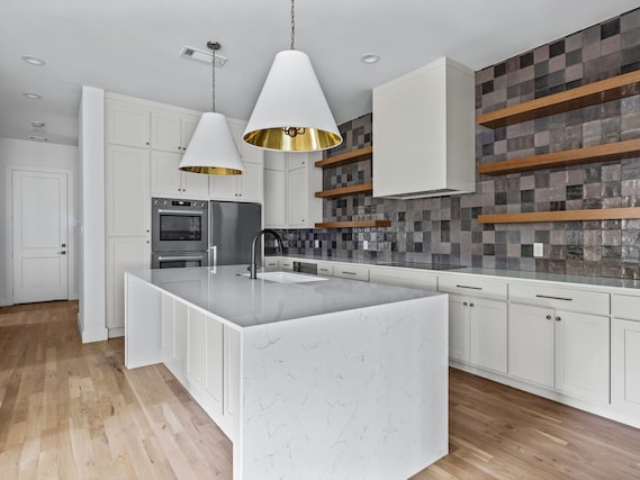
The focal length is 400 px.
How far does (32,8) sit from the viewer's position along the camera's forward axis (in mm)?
2752

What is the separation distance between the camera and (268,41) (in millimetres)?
3102

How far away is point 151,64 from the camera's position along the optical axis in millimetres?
3556

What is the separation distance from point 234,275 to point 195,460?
1.15m

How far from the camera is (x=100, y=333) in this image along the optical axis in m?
4.24

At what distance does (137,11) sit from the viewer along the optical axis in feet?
9.01

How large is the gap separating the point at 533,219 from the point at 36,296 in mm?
7248

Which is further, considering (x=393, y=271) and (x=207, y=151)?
(x=393, y=271)

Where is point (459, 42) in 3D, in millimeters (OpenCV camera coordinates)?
(1087, -1539, 3074)

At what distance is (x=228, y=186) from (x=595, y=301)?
4.04 meters

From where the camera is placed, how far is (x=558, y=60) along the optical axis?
3.00 meters

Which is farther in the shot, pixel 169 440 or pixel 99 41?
pixel 99 41

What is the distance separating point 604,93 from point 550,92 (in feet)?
1.72

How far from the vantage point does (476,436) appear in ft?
7.09

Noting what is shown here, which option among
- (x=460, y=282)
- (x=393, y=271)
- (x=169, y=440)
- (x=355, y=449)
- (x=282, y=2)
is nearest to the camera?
(x=355, y=449)

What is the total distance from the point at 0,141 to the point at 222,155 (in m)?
5.44

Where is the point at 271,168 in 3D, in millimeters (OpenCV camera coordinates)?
(-686, -1027, 5727)

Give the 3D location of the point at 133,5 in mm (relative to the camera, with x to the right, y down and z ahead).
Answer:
(-1230, -1551, 2674)

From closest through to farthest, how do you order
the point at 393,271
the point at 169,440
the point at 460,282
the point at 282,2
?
1. the point at 169,440
2. the point at 282,2
3. the point at 460,282
4. the point at 393,271

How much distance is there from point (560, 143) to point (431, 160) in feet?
3.21

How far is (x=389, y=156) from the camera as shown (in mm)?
3874

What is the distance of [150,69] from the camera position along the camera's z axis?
3.65 m

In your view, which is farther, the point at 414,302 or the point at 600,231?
the point at 600,231
